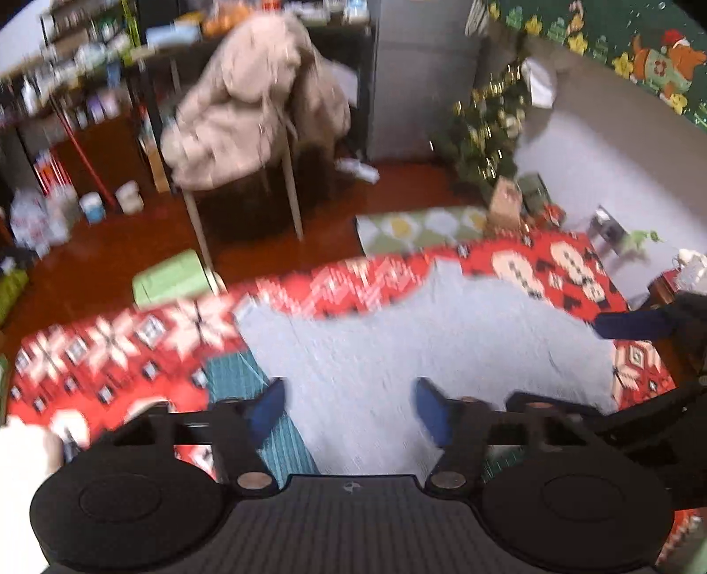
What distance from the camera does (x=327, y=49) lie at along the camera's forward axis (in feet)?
3.691

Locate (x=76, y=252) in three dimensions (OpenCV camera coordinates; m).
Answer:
(-1.439, -0.292, 1.249)

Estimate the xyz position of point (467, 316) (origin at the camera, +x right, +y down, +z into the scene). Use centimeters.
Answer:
(13.6, 1.0, 37.4)

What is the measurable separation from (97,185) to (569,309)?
7.026ft

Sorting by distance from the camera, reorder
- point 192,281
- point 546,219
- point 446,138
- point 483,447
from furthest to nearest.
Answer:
point 446,138 → point 546,219 → point 192,281 → point 483,447

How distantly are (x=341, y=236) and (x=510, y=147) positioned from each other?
34.53 inches

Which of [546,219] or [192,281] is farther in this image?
[546,219]

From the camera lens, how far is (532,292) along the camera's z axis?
407 mm

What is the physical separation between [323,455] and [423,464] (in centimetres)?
9.2

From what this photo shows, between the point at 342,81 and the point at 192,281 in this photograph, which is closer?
the point at 192,281

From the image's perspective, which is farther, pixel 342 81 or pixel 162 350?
pixel 342 81

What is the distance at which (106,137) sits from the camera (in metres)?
1.193

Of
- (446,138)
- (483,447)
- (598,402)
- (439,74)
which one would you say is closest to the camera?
(483,447)

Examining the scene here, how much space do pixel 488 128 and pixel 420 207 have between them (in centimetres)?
47.5

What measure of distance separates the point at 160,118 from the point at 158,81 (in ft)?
1.076

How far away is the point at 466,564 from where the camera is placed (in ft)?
0.124

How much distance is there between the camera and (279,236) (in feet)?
4.013

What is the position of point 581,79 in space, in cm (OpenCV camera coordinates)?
(81.5, -81.8, 73.7)

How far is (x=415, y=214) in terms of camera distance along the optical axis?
128.4 centimetres

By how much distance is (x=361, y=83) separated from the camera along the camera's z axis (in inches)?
49.99

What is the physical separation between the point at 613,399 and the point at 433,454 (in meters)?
0.255

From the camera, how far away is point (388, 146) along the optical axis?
4.959ft

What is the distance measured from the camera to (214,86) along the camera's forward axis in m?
0.746
